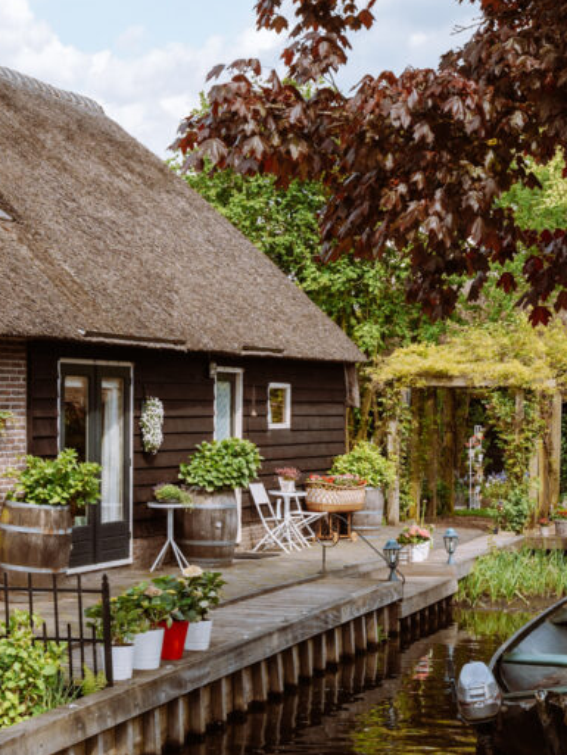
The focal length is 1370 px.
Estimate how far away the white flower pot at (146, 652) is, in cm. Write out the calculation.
Opposite edges: (149, 629), (149, 671)
Physical span ≈ 32.5 cm
Span in pixels = 671 - 629 = 42 px
Depth = focal length · physical span / span in pixels = 1370 · 32.5 / 42 = 1060.1 cm
